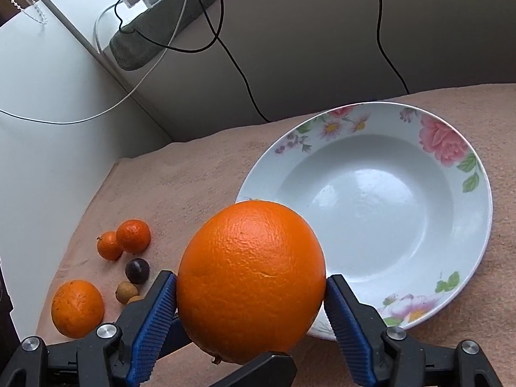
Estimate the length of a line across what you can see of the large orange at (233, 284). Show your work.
Physical size ≈ 6.3 cm
Opposite edges: (176, 301), (324, 259)
Size in pixels = √((324 - 176)² + (301 - 259)²) = 154 px
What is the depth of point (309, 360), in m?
0.147
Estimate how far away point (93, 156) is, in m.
0.459
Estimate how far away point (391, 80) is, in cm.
33.1
